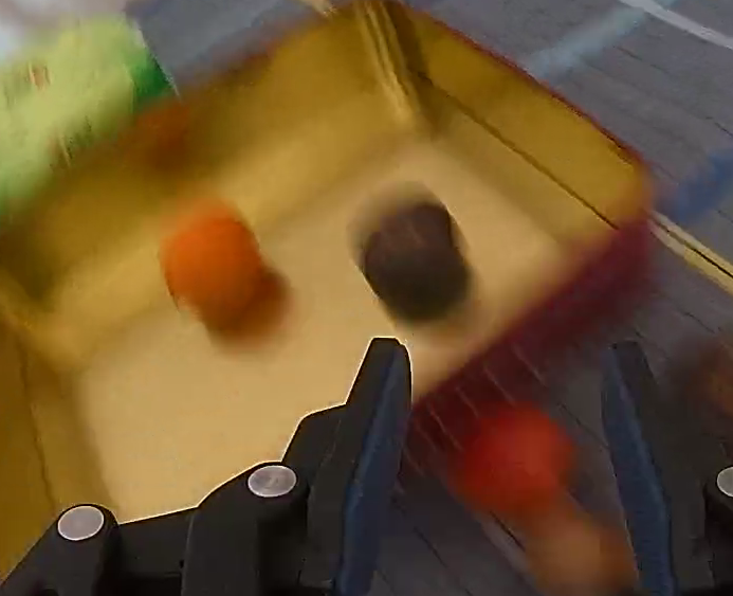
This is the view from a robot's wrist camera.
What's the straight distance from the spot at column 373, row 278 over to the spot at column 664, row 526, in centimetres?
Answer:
15.8 centimetres.
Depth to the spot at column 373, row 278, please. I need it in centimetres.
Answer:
22.2 centimetres.
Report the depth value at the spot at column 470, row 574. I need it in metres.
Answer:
0.175 metres.
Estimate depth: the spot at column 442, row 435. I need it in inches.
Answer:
7.0 inches.
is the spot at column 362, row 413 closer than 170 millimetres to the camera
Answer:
Yes.
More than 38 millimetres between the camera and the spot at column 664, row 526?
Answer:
Yes.
